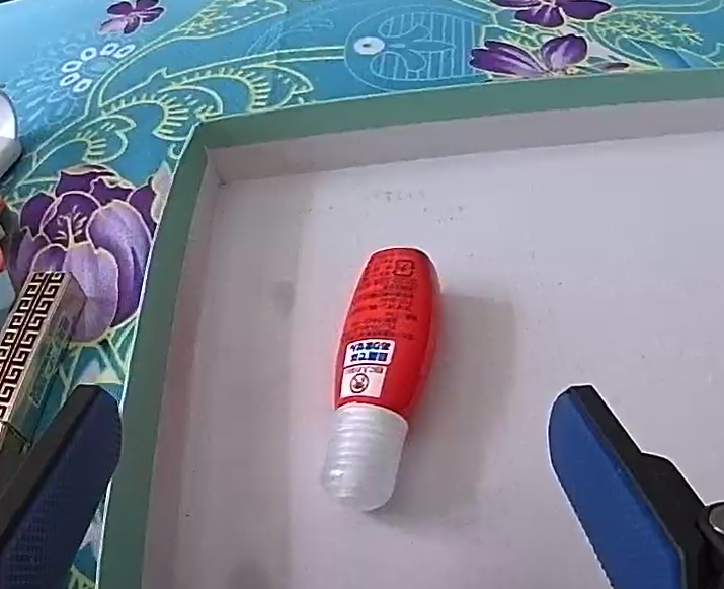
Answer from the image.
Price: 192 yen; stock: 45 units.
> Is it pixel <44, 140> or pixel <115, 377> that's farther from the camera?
That would be pixel <44, 140>.
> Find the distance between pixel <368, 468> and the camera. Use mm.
150mm or so.
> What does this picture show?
It shows an open gripper over a shallow tray where a red bottle with a translucent cap lies on its side, with a blue flowery cloth beneath the tray.
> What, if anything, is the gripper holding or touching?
The gripper isn't holding anything; its fingers are open with a gap between them.
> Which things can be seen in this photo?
A red bottle with a translucent white cap, a shallow white tray with a green rim, a blue floral cloth, a patterned box-like object at the left, and two blue-padded gripper fingers.
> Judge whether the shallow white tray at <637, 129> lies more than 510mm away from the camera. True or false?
false
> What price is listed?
192 yen
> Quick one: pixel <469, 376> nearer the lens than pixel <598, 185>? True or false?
true
